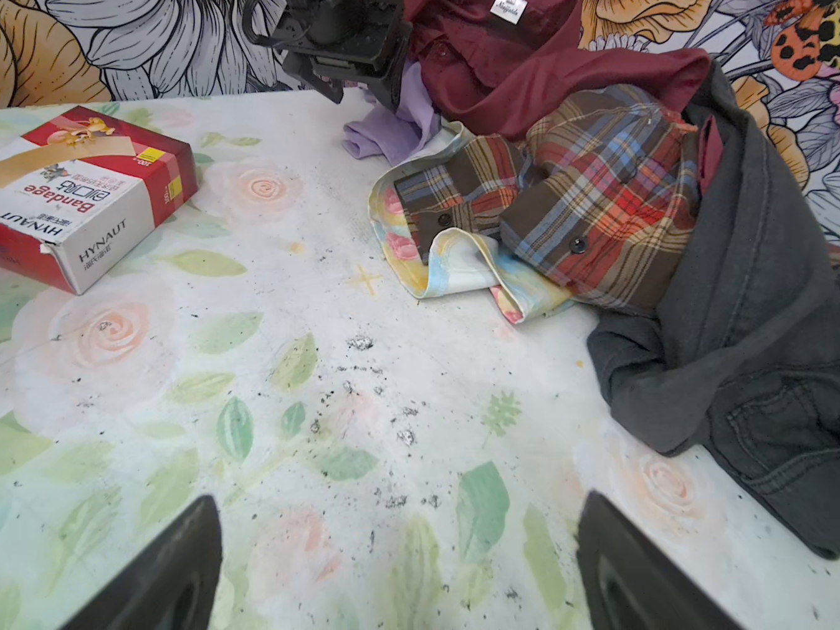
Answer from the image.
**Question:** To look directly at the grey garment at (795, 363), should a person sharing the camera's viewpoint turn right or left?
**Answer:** Right.

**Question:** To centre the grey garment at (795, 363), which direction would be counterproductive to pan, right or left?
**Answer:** Left.

